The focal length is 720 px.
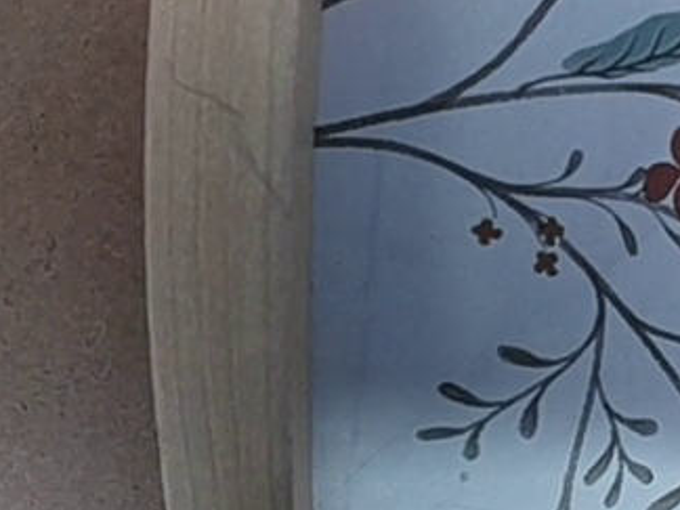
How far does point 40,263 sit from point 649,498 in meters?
0.107

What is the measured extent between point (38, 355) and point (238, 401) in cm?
3.1

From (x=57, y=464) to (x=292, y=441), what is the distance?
0.119ft

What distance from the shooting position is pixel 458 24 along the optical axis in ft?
0.339

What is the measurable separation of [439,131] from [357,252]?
0.022m

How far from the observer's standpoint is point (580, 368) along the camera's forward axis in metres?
0.111

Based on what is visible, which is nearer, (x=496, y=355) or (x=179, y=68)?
(x=179, y=68)

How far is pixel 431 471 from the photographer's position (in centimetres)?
11.5

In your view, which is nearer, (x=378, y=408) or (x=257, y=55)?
(x=257, y=55)

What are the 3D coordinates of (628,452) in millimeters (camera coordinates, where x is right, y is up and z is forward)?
(49, -34, 112)

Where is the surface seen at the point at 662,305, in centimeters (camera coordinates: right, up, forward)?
(5.2, -0.8, 10.8)

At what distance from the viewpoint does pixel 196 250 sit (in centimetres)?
8.6

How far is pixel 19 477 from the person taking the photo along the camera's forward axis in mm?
98

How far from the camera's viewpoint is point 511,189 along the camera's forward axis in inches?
4.20

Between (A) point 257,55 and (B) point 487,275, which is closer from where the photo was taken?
(A) point 257,55

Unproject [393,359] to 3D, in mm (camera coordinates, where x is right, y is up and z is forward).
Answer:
(8, -17, 112)

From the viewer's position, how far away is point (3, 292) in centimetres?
9.3

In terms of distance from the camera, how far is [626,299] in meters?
0.108

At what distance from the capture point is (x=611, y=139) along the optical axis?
0.104m

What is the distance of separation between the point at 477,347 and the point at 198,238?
0.049 metres

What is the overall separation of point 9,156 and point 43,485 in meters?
0.047
